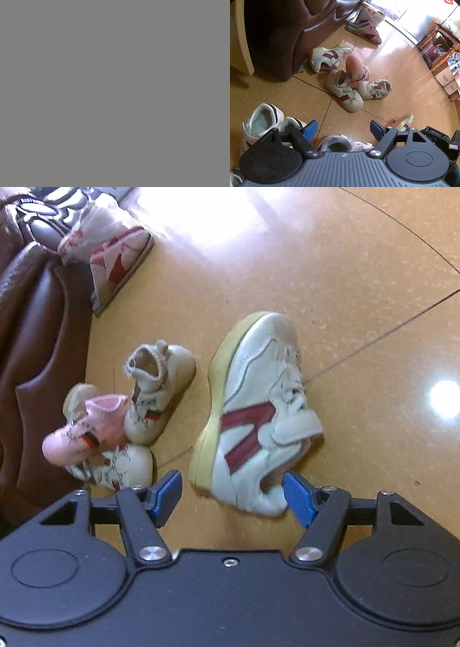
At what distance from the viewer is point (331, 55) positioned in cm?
30.8

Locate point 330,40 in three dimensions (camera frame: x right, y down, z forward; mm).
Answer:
(-62, -248, 439)

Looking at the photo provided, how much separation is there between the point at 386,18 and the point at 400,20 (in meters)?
0.282

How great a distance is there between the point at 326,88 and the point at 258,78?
21.4cm

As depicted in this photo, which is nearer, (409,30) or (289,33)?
(289,33)

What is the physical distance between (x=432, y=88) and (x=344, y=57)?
3.373 ft

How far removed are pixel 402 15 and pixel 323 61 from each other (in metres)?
2.006

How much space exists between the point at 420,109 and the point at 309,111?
22.99 inches

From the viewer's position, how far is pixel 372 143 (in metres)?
0.295

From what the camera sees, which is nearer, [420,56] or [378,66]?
[378,66]

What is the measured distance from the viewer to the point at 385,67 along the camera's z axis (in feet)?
1.740

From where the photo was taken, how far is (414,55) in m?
1.066

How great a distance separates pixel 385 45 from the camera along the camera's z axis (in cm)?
71.4

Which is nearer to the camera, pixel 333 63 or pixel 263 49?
pixel 263 49

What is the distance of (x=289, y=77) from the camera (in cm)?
26.7

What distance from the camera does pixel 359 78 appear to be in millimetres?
274

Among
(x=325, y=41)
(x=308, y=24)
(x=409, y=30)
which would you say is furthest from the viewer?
(x=409, y=30)

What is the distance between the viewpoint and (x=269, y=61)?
202mm

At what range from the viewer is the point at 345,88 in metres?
0.293

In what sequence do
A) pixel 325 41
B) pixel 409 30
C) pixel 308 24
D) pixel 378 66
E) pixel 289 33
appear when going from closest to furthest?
pixel 289 33 < pixel 308 24 < pixel 325 41 < pixel 378 66 < pixel 409 30

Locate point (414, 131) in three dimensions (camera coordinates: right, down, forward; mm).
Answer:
(66, 33, 82)

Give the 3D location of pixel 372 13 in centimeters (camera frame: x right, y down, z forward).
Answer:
(19.9, -58.0, 56.9)

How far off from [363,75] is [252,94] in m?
0.312
